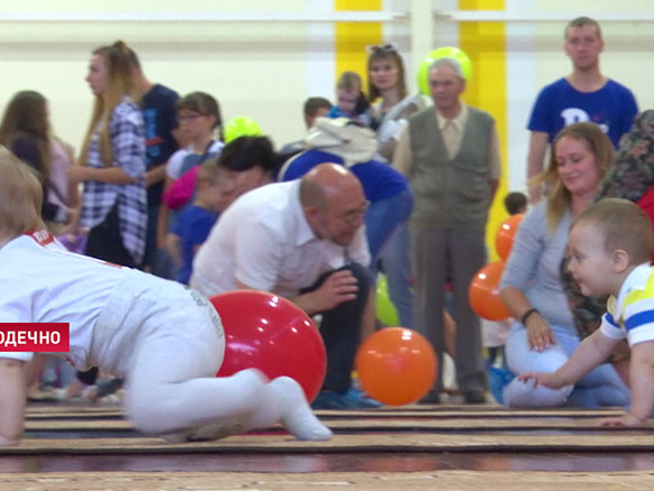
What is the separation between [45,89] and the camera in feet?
62.7

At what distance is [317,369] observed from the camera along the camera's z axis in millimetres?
6232

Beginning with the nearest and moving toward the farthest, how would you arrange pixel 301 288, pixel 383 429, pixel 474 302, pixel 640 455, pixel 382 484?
pixel 382 484 < pixel 640 455 < pixel 383 429 < pixel 301 288 < pixel 474 302

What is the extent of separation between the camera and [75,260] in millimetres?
4656

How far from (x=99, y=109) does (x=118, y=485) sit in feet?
26.1

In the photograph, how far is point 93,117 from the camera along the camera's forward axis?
11102mm

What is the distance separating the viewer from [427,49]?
1891 cm

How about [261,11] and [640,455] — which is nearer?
[640,455]

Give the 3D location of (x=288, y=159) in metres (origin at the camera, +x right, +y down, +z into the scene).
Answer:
(-0.14, -0.32, 9.85)

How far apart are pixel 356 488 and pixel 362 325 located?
5650 millimetres

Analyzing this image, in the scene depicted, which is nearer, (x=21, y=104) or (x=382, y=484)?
(x=382, y=484)

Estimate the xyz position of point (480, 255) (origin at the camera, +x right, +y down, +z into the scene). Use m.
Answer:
(0.65, 0.04, 11.05)

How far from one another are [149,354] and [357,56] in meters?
14.6

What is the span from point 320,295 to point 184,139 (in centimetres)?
370

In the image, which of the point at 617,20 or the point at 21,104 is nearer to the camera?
the point at 21,104

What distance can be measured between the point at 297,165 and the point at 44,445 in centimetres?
503

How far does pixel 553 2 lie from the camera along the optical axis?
19506 mm

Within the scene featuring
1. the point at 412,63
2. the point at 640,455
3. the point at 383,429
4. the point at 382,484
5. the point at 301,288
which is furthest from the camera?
the point at 412,63

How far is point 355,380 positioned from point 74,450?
7.16 metres

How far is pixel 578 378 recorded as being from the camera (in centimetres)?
623

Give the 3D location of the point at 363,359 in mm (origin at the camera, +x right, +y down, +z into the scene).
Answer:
(117, 364, 8445)

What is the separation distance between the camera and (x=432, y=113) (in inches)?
442

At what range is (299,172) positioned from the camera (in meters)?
9.48
